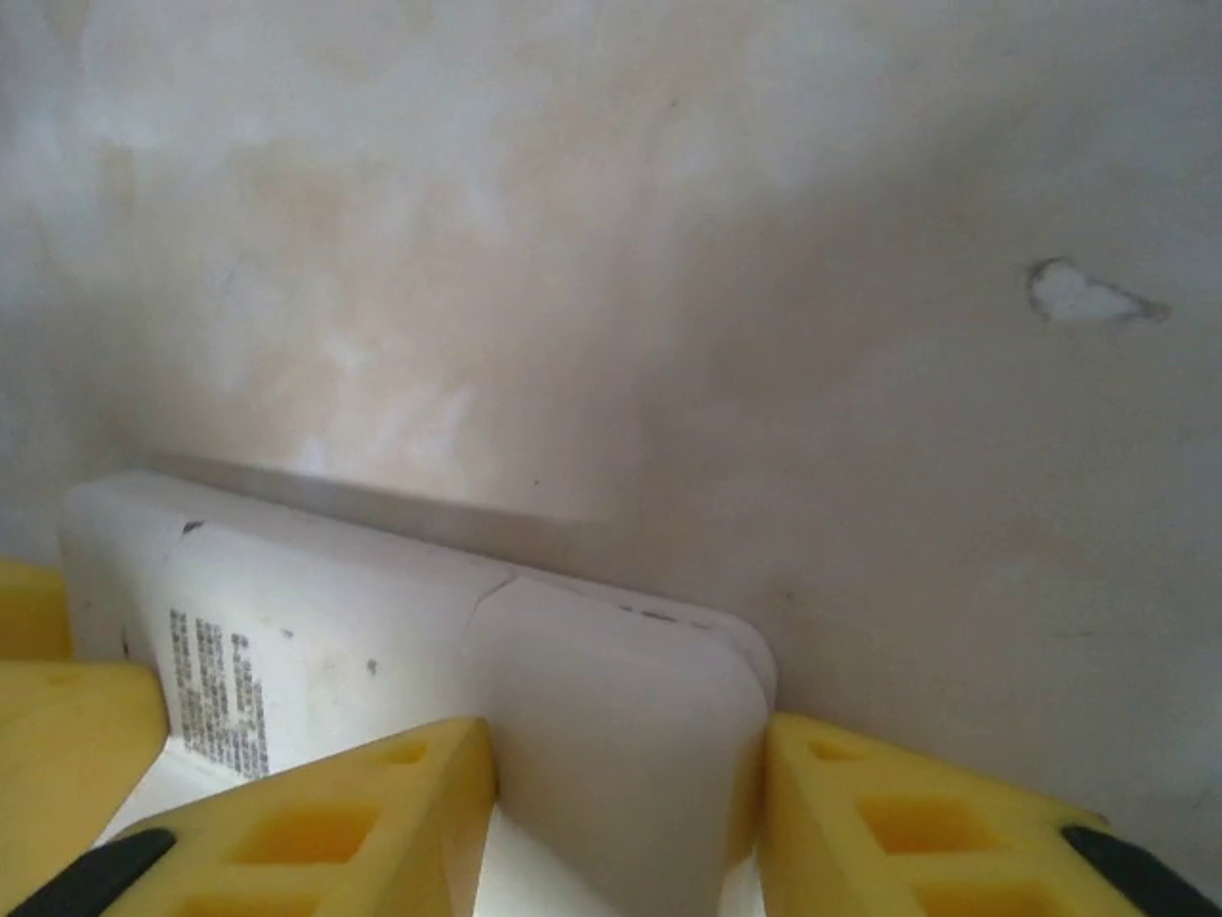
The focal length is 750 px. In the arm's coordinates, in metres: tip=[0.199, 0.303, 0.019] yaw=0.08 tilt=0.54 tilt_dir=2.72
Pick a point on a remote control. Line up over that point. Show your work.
Remote control: pixel (344, 612)
Where the gripper would land: (616, 750)
Error right in the image ≈ -0.037 m
Error up in the image ≈ 0.014 m
Image right, in the arm's axes = (cos(yaw), sin(yaw)) = (cos(0.08), sin(0.08)) = (0.997, 0.080)
Image up, in the arm's axes = (-sin(yaw), cos(yaw)) = (-0.080, 0.997)
Move = error right · image right + error up · image up = -0.037 · (0.997, 0.080) + 0.014 · (-0.080, 0.997) = (-0.038, 0.011) m
Goal = tip + move = (0.199, 0.303) + (-0.038, 0.011) = (0.161, 0.314) m
Distance to move = √((-0.038)² + 0.011²) = 0.040 m
Lined up already (within 0.02 m)? 0.040 ≥ 0.02, so no
